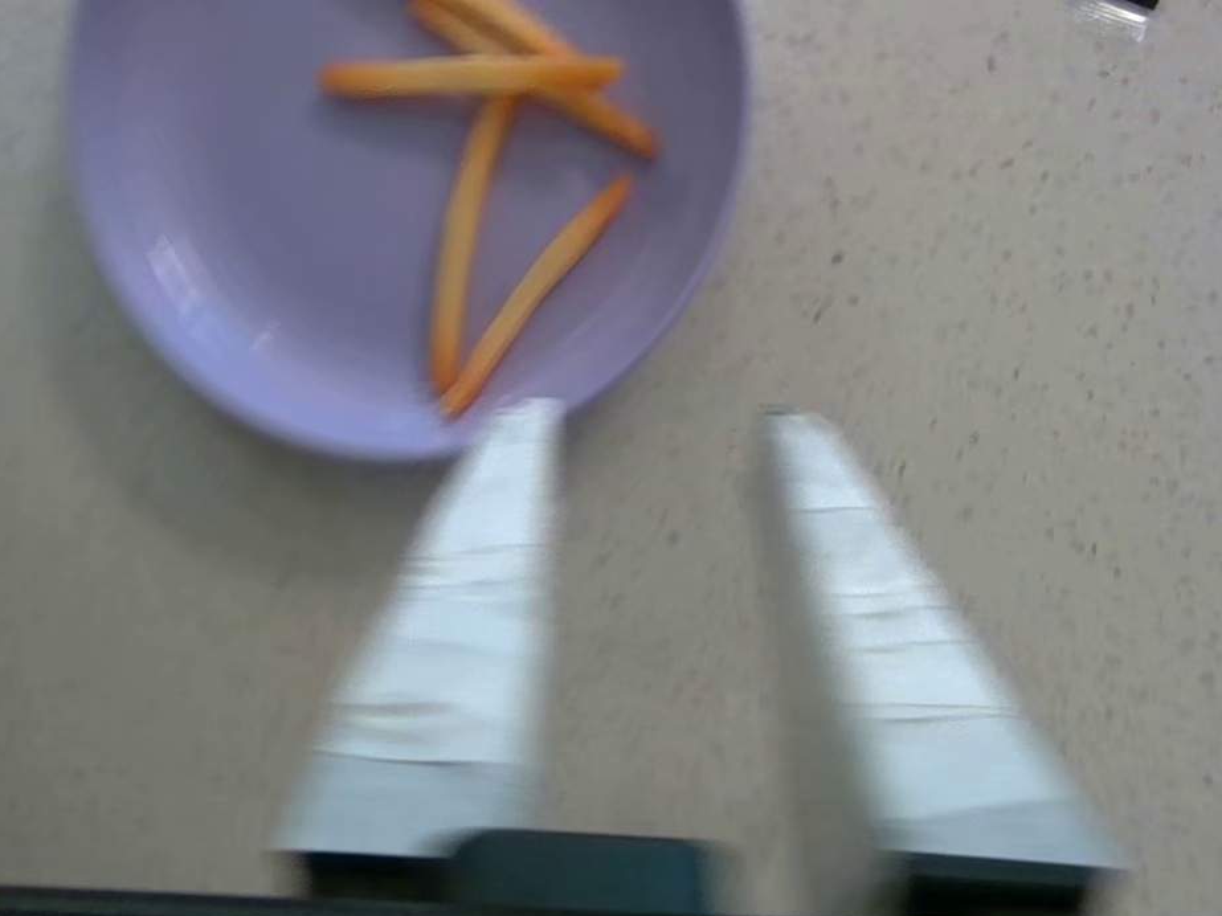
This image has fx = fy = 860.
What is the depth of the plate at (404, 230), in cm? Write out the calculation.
Real span ≈ 18.5 cm
Edge pixels: (88, 230), (724, 230)
Span in pixels = 724 − 88 = 636 px
Distance = focal length × real span / span in pixels = 860 × 18.5 / 636 = 25.0 cm
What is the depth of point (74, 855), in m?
0.299
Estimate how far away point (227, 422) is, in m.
0.275
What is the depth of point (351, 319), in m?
0.267
